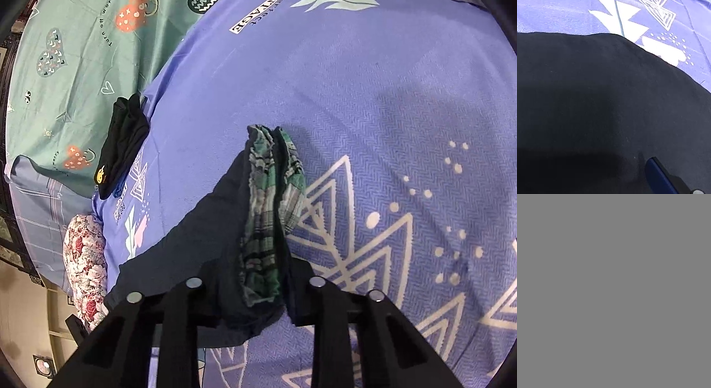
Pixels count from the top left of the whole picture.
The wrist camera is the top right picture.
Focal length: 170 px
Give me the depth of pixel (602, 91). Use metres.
I'd estimate 0.138 m.
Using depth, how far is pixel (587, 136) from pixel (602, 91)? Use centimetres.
Approximately 4.0 cm.
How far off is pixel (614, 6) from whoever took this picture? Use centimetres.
I'd say 25.4 cm.
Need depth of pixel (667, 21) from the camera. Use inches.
Maybe 12.1 in.
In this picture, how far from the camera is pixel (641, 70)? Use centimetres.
Close to 16.8 cm.
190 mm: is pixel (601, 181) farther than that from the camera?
nope
